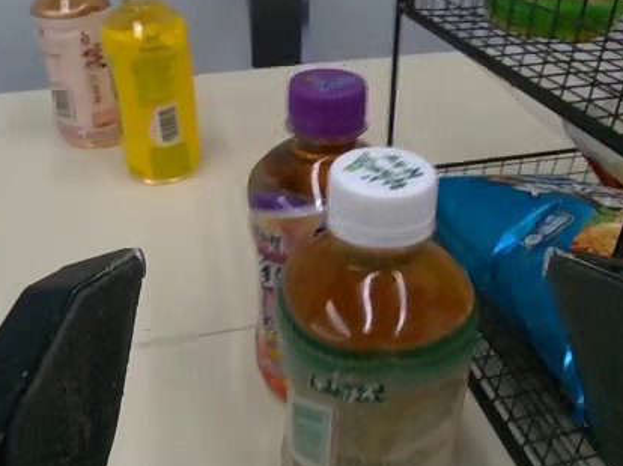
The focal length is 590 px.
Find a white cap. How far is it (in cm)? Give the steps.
Location: (382, 188)
Edges: (330, 195), (435, 200)
Apparent size = √((435 − 330)² + (200 − 195)²) = 105 px
True size ≈ 2.8 cm
Distance from the camera = focal length × true size ÷ apparent size = 590 × 2.8 ÷ 105 = 15.7 cm
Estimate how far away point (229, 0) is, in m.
0.772
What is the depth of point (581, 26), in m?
0.246
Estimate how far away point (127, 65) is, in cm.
39.8
